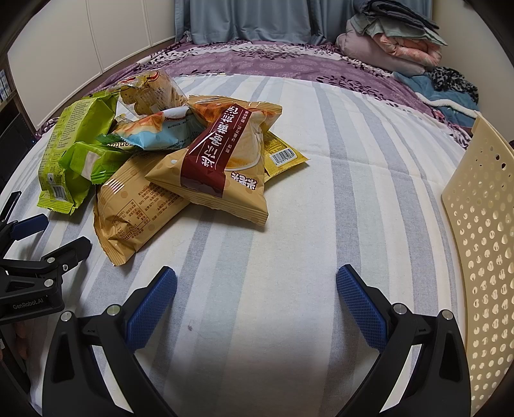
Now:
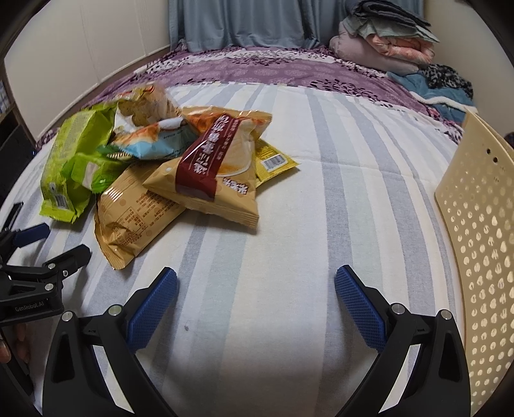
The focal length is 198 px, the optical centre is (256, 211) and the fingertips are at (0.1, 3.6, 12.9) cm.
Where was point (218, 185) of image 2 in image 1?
[227, 180]
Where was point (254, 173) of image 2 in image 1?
[263, 168]
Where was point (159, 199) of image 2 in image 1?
[163, 192]
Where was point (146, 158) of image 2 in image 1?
[149, 149]
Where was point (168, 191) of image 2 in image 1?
[173, 185]
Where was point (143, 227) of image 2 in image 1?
[145, 221]
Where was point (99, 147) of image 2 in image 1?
[100, 136]
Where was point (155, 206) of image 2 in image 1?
[158, 199]
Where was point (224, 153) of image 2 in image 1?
[233, 146]
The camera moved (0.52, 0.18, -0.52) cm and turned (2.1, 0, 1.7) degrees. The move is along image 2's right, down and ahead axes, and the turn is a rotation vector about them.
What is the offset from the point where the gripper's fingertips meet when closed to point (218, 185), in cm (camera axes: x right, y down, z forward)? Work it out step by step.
Same point in image 1: (227, 180)
Lens distortion: small
With the camera's turn undone = (227, 180) rotated by (-2.1, 0, -1.7) degrees = (226, 188)
Disparity in x = 226 - 218 = 8 px, too small to triangulate
Depth by eye ~ 12.1 cm
Right of the camera = (x - centre x) * depth / focal length = (218 - 256) * 12.1 / 198 = -2.3 cm
Down from the camera = (y - centre y) * depth / focal length = (185 - 211) * 12.1 / 198 = -1.6 cm
Offset = (right, down, depth) - fingertips = (-2.3, -1.6, 12.1) - (0.1, 3.6, 12.9) = (-2.4, -5.2, -0.8) cm
Would closing now pinch that exact spot? no
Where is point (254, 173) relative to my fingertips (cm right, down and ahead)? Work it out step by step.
Same point in image 1: (263, 168)
Lens distortion: small
With the camera's turn undone = (263, 168) rotated by (-2.1, 0, -1.7) degrees = (262, 175)
Disparity in x = 262 - 254 = 8 px, too small to triangulate
Depth by eye ~ 14.6 cm
Right of the camera = (x - centre x) * depth / focal length = (254 - 256) * 14.6 / 198 = -0.1 cm
Down from the camera = (y - centre y) * depth / focal length = (173 - 211) * 14.6 / 198 = -2.8 cm
Offset = (right, down, depth) - fingertips = (-0.1, -2.8, 14.6) - (0.1, 3.6, 12.9) = (-0.2, -6.4, 1.7) cm
Would closing now pinch that exact spot? no
